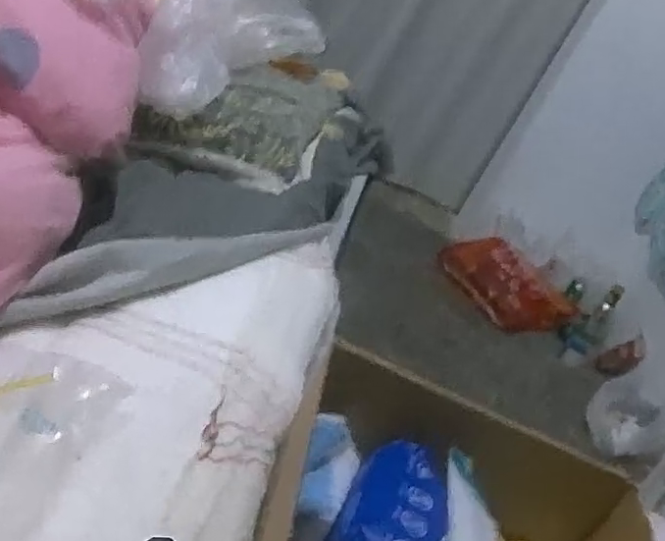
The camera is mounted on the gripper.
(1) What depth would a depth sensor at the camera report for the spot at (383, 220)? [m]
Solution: 2.51 metres.
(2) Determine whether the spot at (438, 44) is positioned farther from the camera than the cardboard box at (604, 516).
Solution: Yep.
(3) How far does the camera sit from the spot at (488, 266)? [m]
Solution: 2.26 metres.
